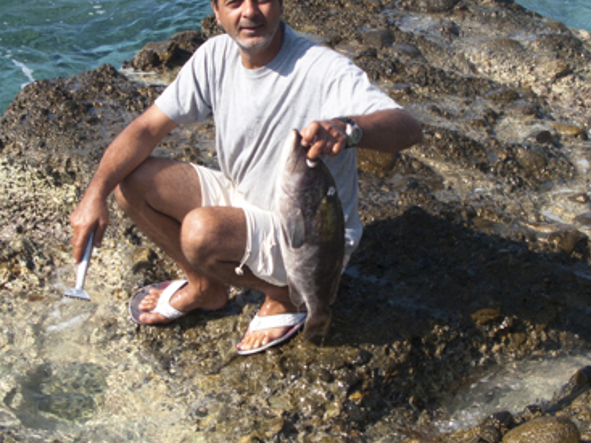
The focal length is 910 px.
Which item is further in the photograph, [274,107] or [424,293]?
[424,293]

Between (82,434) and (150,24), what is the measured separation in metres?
7.40

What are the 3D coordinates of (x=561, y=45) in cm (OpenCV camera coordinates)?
(245, -162, 830)

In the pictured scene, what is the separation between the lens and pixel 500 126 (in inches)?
264

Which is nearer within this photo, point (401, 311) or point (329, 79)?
point (329, 79)

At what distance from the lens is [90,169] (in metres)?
5.70

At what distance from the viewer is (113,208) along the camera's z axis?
17.3 feet

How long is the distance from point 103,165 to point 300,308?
1.13 meters

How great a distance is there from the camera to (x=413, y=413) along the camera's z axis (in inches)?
164

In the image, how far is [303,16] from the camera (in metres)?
8.41

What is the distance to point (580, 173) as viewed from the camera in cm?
608

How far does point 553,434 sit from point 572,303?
54.2 inches

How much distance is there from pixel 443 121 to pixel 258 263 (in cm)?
307

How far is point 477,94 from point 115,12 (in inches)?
214

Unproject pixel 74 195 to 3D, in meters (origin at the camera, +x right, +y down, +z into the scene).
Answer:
(-1.36, -0.16, 5.66)

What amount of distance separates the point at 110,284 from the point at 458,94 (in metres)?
3.46

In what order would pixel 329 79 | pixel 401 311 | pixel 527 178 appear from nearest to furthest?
1. pixel 329 79
2. pixel 401 311
3. pixel 527 178

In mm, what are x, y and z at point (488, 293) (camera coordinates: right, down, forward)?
(1009, 377, 4734)

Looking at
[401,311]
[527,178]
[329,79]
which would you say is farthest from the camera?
[527,178]

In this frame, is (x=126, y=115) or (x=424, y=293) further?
(x=126, y=115)

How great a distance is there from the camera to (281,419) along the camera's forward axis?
398cm

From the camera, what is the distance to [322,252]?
12.0ft

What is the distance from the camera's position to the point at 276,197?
381 centimetres
